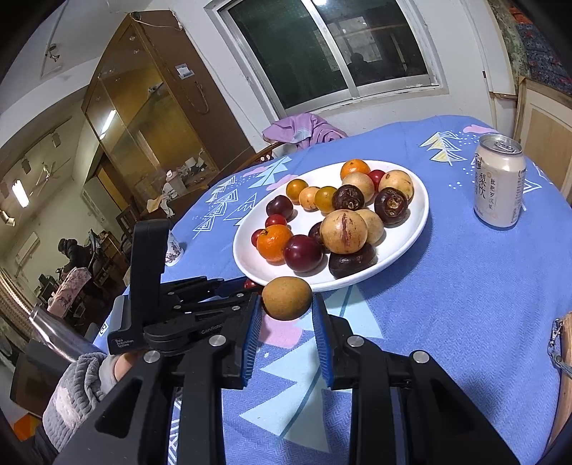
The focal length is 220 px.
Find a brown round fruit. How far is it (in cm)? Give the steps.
Position in the image: (342, 230)
Edge pixels: (322, 239), (366, 224)
Size in the image = sqrt((366 - 322)**2 + (239 - 224)**2) = 46 px
Physical size ~ 4.1 cm
Distance from the camera = focal length * physical size / size in the image = 220 * 4.1 / 46 = 19.6 cm
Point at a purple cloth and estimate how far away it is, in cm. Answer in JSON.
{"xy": [304, 130], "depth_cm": 101.2}
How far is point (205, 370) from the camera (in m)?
0.06
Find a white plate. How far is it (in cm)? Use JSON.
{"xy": [400, 238], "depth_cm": 21.0}
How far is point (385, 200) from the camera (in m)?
0.22
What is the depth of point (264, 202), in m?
0.36
